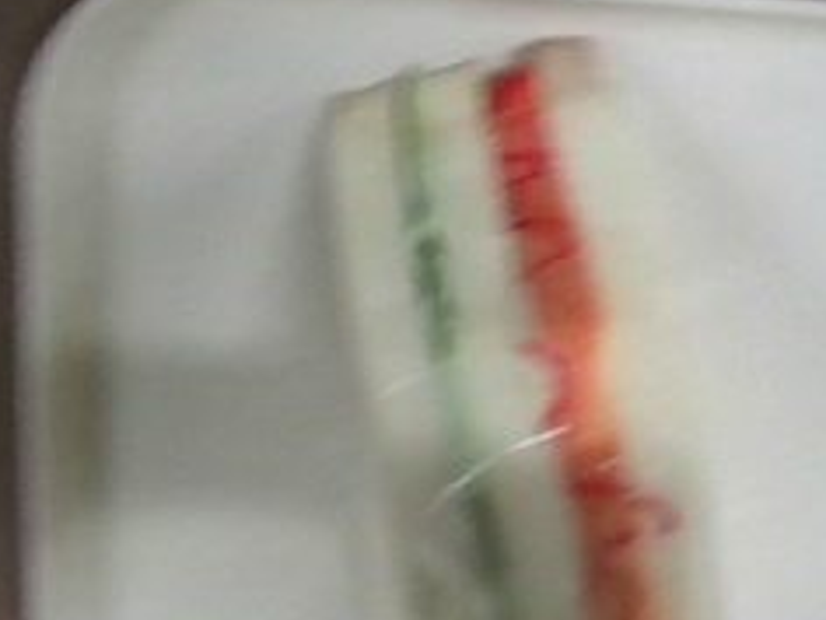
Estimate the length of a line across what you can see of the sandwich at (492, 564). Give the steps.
True span: about 5.4 cm
Edge pixels: (378, 580), (704, 536)
Span in the image = sqrt((704 - 378)^2 + (580 - 536)^2) = 329 px
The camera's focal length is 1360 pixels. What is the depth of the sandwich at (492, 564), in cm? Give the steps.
Depth = focal length * true span / span in the image = 1360 * 5.4 / 329 = 22.3 cm
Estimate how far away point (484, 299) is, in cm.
21.6
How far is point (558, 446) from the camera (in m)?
0.210
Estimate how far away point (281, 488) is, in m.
0.262
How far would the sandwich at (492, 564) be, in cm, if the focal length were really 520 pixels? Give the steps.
Depth = focal length * true span / span in the image = 520 * 5.4 / 329 = 8.5 cm
